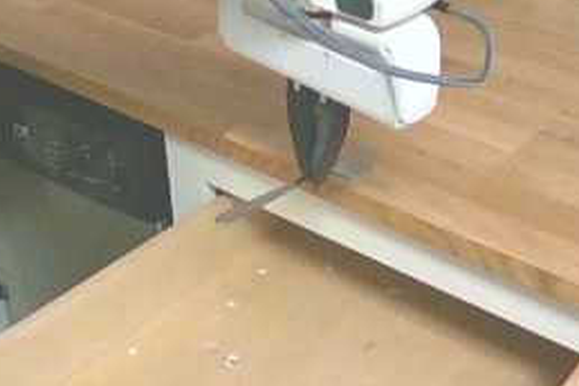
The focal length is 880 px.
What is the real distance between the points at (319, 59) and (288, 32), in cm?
3.4
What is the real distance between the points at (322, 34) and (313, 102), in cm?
6.4
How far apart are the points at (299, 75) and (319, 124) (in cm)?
4.4
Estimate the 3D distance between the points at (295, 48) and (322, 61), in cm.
2.8
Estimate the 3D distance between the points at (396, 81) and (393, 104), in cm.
2.1
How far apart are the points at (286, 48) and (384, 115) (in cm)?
10.0
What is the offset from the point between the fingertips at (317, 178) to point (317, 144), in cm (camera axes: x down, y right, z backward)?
-2.7, -0.1, 3.5
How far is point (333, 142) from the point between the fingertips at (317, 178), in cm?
4.7
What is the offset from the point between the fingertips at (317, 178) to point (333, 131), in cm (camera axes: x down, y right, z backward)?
-3.7, 1.1, 4.6
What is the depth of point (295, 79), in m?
0.683
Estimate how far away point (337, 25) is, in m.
0.600
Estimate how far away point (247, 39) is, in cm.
69.3
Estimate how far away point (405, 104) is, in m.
0.597
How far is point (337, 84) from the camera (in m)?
0.640
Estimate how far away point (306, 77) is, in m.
0.661
